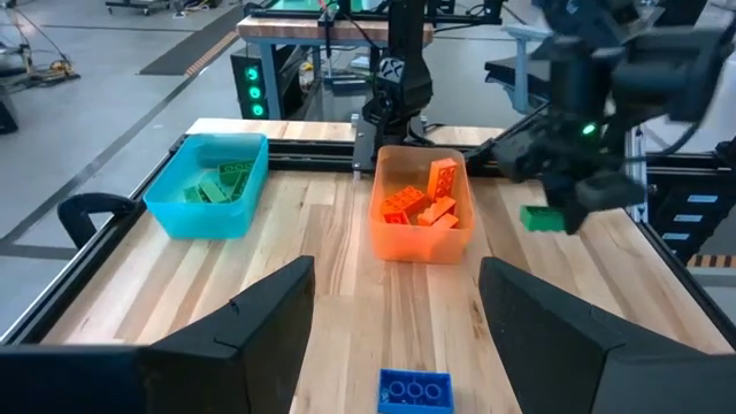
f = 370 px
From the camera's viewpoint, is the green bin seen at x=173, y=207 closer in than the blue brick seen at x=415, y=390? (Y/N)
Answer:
N
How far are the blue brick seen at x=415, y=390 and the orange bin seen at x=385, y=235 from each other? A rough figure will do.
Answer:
Around 18 cm, point to point.
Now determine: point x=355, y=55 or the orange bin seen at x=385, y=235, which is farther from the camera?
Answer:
Farther: point x=355, y=55
